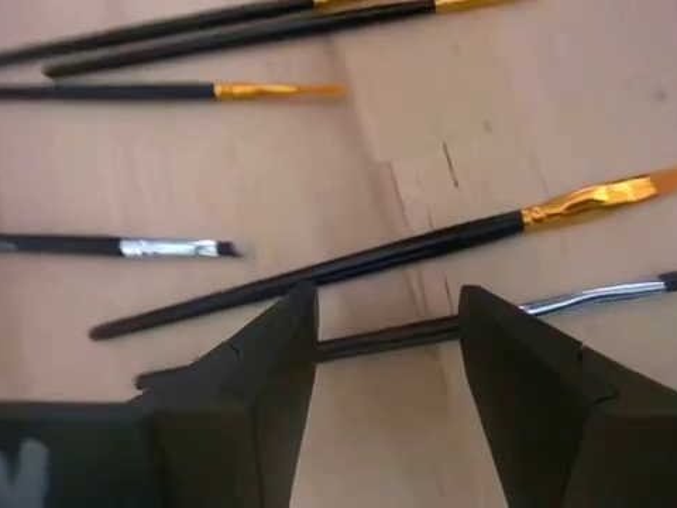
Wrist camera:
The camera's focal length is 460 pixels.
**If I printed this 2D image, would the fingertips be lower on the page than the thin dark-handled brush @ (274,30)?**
yes

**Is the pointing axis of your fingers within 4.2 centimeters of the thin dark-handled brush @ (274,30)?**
no

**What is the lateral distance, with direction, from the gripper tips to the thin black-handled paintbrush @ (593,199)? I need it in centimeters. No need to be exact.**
5 to the right

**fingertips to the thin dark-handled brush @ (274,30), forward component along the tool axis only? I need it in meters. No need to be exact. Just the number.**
0.06

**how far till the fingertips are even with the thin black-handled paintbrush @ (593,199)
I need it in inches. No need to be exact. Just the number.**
1

